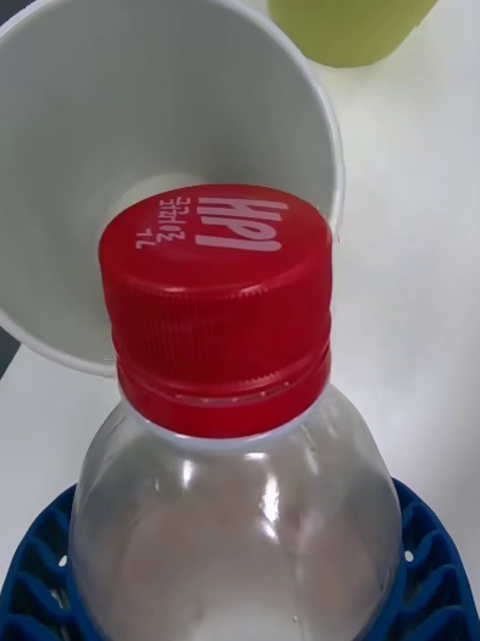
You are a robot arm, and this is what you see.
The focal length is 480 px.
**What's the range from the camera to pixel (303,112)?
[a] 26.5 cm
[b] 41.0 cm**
a

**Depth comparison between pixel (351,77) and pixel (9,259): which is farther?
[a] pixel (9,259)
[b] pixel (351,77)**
b

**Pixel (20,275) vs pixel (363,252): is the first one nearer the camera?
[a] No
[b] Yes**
b

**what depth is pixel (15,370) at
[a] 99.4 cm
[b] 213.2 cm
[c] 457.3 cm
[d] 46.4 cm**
d

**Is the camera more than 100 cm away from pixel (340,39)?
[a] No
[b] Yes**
a

